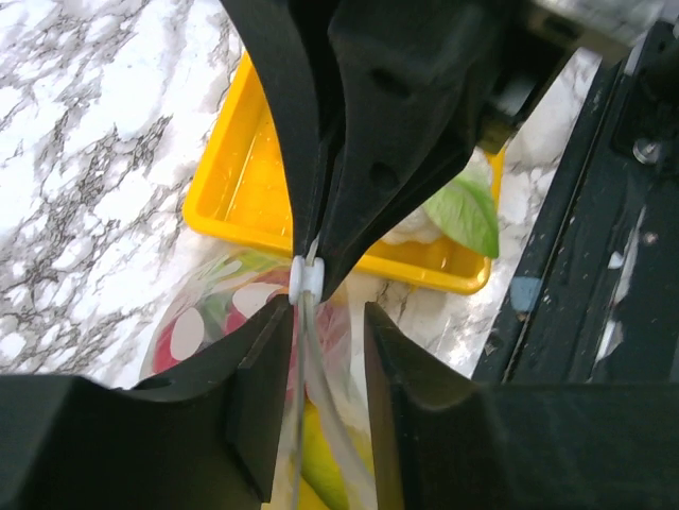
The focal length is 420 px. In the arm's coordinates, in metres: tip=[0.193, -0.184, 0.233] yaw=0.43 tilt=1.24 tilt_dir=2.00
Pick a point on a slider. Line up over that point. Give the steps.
Slider: pixel (306, 278)
Where the gripper would land: (329, 374)
Offset right in the image ≈ -0.006 m
Offset up in the image ≈ 0.007 m
Image right, in the arm's axes = (cos(yaw), sin(yaw)) = (cos(0.43), sin(0.43)) = (0.909, 0.417)
Image up, in the arm's axes = (-sin(yaw), cos(yaw)) = (-0.417, 0.909)
Move = offset right · image right + offset up · image up = -0.006 · (0.909, 0.417) + 0.007 · (-0.417, 0.909) = (-0.008, 0.004) m
Target = tip + move = (0.193, -0.184) + (-0.008, 0.004) = (0.185, -0.180) m
Distance to move = √((-0.008)² + 0.004²) = 0.009 m
Lined up before moving (within 0.02 m)? 0.009 < 0.02, so yes
